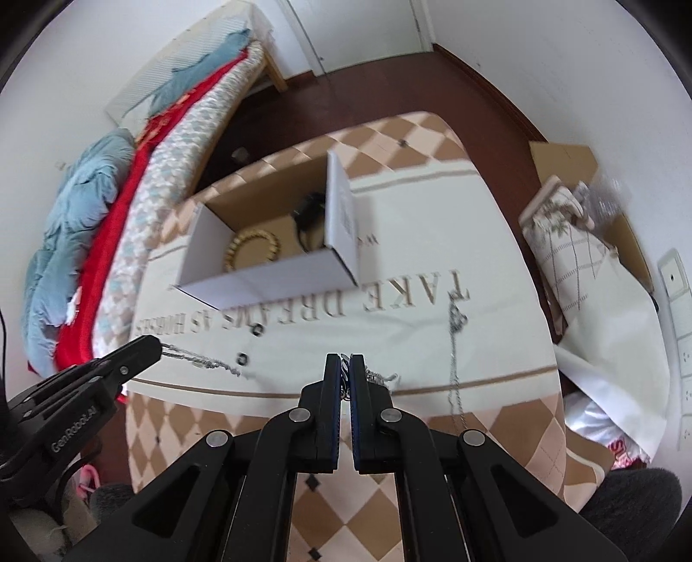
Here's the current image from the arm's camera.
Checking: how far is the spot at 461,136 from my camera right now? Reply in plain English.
87.2 cm or so.
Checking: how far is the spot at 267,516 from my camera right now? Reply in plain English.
3.8 cm or so.
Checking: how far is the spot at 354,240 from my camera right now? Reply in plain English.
26.4 cm or so.
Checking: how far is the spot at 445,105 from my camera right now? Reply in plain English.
97.9 cm or so.
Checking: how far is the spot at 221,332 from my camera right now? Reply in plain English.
28.7 cm or so.
